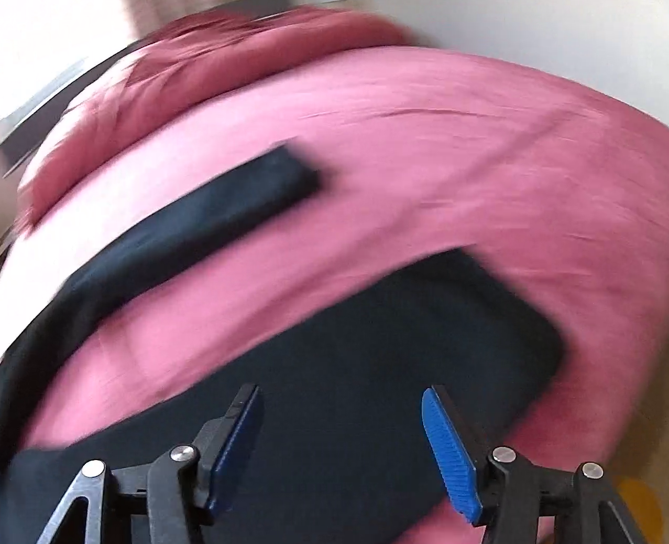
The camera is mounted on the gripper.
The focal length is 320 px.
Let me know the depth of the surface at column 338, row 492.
around 5.9 inches
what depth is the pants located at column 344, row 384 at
around 7.7 inches
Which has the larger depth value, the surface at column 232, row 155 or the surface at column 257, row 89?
the surface at column 257, row 89
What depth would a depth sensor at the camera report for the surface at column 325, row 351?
around 8.5 inches
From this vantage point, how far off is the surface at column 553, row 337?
around 7.3 inches
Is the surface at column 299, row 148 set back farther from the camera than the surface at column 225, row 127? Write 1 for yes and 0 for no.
0
